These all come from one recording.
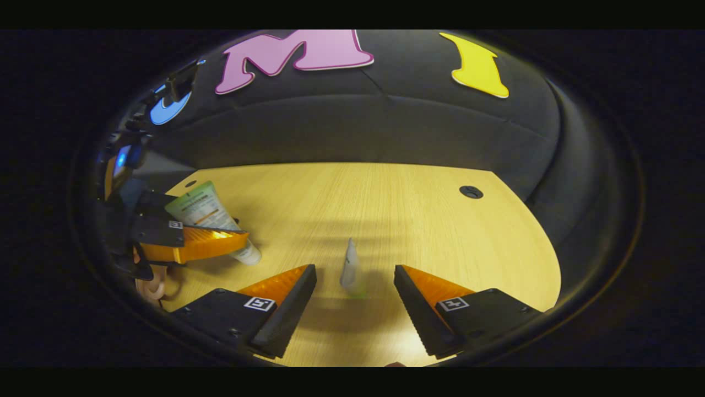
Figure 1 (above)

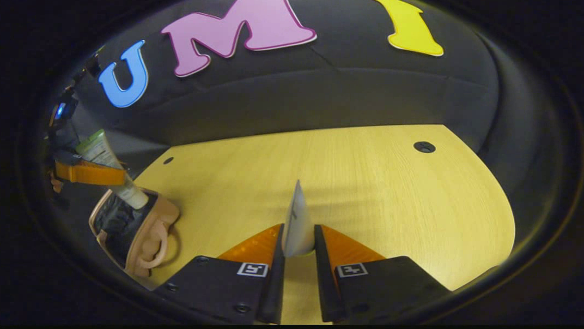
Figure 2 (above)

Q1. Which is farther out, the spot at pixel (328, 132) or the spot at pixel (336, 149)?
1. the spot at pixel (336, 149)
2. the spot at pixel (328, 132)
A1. 2

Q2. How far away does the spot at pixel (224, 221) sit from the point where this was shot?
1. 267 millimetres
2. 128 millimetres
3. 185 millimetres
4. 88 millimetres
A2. 1

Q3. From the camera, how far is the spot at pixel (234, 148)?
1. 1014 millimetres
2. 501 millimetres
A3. 2

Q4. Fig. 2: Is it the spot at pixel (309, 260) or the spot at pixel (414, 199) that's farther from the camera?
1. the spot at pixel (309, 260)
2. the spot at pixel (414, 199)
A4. 2

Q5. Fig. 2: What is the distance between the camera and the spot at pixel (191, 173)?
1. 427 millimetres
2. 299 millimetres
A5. 1

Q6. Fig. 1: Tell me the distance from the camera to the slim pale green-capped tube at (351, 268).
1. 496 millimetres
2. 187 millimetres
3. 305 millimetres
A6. 2

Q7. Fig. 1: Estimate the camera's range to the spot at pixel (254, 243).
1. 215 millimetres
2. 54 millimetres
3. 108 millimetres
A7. 1

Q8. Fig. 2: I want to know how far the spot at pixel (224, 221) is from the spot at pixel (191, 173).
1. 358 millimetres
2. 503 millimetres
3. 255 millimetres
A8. 3

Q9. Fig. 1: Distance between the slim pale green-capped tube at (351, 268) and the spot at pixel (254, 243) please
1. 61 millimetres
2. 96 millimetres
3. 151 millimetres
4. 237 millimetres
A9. 3

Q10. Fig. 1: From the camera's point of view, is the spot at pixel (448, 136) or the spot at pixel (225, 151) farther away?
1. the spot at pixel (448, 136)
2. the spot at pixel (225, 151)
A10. 2

